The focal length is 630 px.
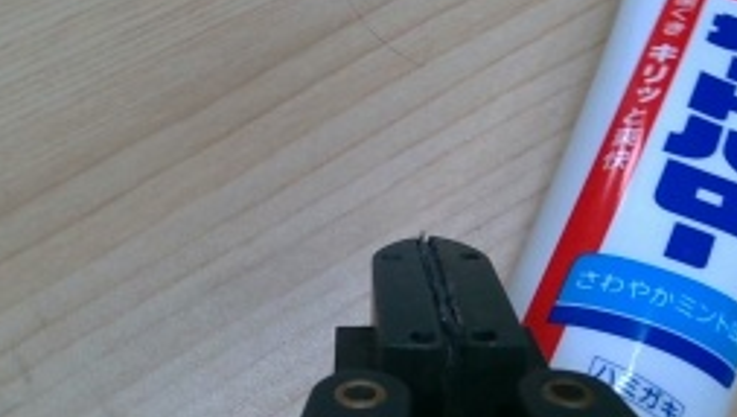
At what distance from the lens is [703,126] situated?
13.1 centimetres

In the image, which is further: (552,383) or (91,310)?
(91,310)

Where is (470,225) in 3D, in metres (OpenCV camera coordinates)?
(0.023, 0.004, 0.144)

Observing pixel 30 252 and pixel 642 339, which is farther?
pixel 30 252

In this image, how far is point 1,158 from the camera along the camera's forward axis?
153 millimetres

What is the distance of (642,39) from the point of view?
0.475 ft

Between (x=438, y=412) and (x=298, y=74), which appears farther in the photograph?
(x=298, y=74)

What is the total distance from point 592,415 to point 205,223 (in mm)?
101

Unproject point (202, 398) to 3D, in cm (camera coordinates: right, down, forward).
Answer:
(-3.5, 4.0, 12.9)

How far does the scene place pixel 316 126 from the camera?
6.09 inches

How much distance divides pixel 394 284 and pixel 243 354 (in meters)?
0.055

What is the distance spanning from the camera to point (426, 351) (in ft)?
0.251

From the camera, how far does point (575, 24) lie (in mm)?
166

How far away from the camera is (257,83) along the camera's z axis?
0.160m

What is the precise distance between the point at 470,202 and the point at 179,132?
0.072 metres

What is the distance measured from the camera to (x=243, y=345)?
13.3cm

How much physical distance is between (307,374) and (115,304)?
0.150 ft

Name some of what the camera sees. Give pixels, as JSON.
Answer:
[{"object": "white toothpaste tube", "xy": [674, 199]}]
